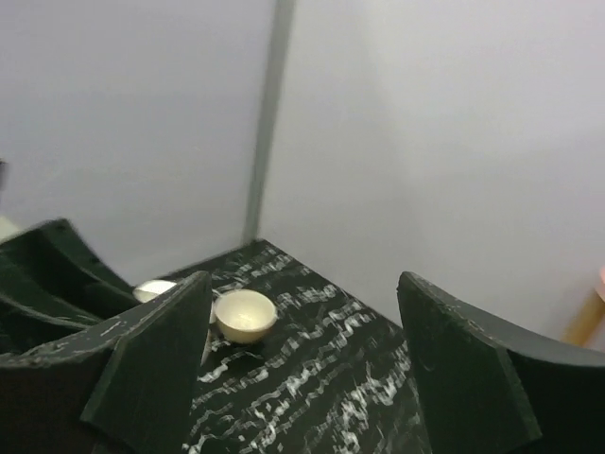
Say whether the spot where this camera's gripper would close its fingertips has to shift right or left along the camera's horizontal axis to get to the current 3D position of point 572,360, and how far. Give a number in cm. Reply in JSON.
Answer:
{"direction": "right", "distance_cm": 4.5}

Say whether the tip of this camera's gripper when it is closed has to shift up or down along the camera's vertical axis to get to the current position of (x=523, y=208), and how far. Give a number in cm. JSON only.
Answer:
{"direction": "up", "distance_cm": 5.8}

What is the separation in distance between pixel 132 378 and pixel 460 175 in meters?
0.692

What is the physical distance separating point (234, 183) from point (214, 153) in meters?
0.113

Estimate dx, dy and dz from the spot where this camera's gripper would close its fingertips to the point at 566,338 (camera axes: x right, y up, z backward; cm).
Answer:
(35.9, -12.8, -35.3)

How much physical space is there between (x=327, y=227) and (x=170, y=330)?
2.676ft

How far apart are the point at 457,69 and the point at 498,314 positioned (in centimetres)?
45.7

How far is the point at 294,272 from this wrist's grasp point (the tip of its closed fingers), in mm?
816

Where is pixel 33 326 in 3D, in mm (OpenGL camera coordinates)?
(-168, -59, -226)

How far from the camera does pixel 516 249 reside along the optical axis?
653 millimetres

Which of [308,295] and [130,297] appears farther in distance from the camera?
[308,295]

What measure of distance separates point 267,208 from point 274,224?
0.048 m

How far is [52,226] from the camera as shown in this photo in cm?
25.7

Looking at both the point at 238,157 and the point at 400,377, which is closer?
the point at 400,377

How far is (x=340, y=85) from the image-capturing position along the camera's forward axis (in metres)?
0.784

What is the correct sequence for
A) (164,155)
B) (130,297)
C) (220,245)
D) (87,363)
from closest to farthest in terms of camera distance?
(87,363) → (130,297) → (164,155) → (220,245)

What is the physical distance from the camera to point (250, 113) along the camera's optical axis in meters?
0.888

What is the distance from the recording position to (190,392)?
122 millimetres

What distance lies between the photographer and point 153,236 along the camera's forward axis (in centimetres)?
83.4

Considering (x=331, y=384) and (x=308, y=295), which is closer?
(x=331, y=384)

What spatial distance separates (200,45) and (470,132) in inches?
20.94

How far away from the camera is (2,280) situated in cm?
21.5

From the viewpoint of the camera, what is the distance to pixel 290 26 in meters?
0.823

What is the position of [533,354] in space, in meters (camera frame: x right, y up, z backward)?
(0.041, -0.022, -0.066)

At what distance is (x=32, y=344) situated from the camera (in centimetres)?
22.9

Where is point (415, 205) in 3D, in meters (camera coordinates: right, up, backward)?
(0.222, 0.051, -0.753)

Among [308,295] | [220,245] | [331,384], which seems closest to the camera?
[331,384]
